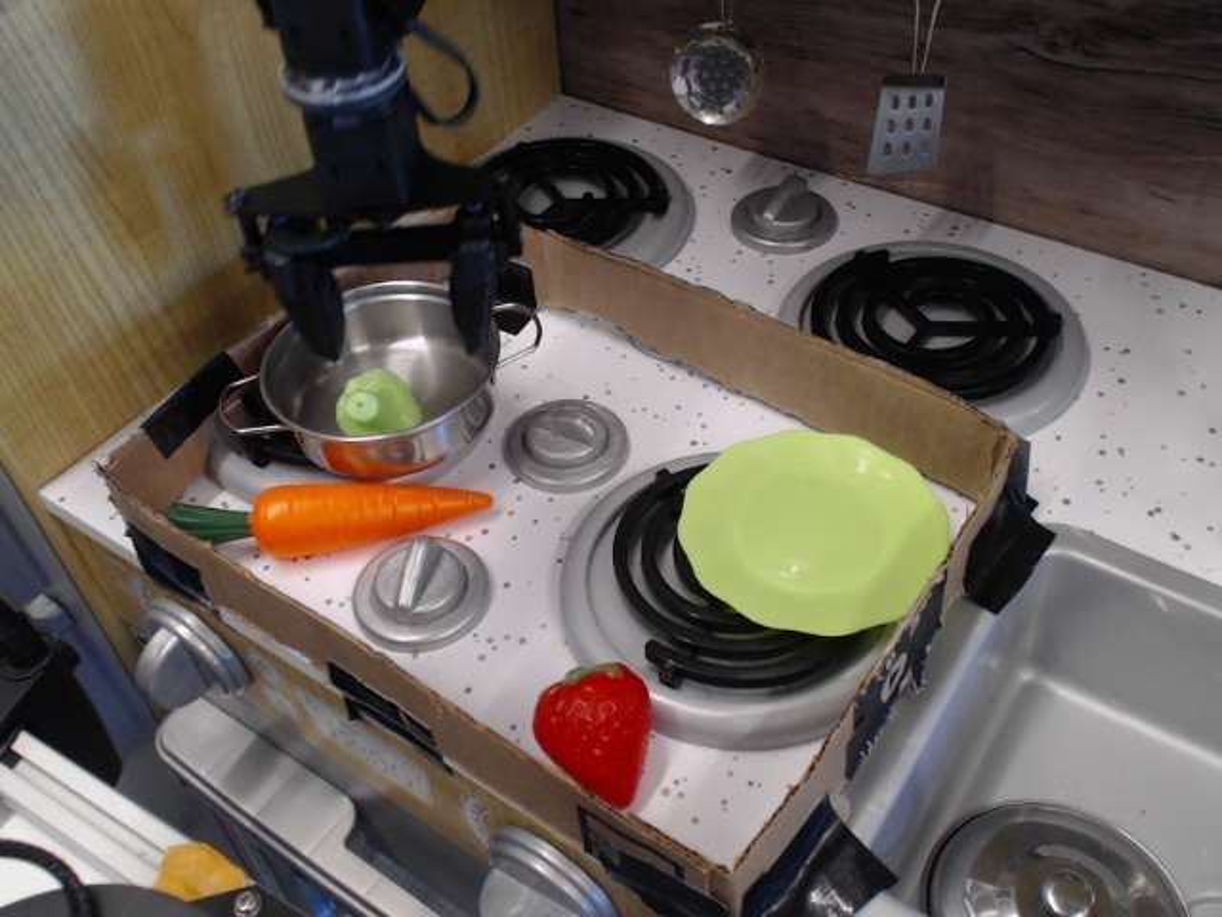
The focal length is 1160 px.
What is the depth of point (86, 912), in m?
0.27
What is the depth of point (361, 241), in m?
0.41
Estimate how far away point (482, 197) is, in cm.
39.5
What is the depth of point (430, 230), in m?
0.41
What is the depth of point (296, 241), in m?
0.41
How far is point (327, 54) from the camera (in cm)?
35.3
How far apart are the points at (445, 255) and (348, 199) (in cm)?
3.8
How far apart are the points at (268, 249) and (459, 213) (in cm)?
6.7
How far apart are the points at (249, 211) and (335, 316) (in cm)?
5.8
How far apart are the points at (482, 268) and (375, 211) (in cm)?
4.1
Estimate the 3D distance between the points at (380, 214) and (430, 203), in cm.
1.7
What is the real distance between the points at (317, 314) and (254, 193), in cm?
4.7
